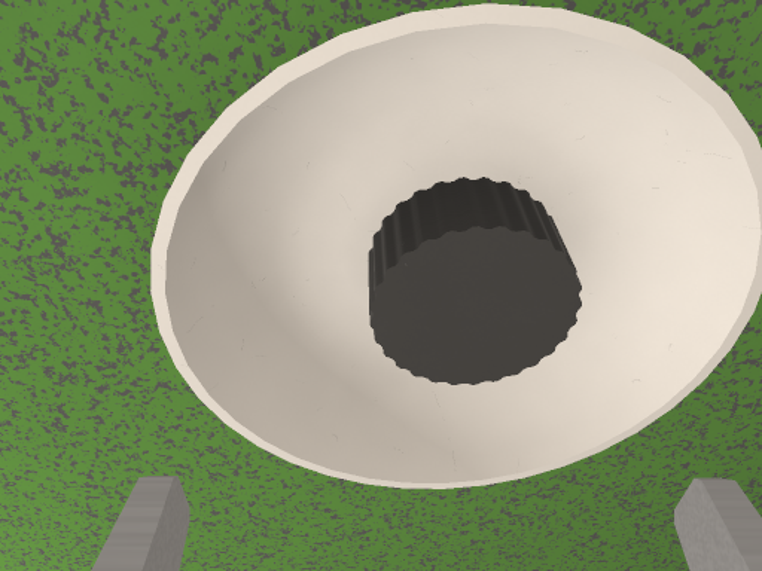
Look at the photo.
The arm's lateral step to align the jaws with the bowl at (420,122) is 0.2 cm left.
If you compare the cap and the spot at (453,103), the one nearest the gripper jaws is the cap.
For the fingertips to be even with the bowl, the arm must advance 5.9 cm.
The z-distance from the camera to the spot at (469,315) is 14.4 cm.
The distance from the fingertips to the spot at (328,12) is 10.1 cm.
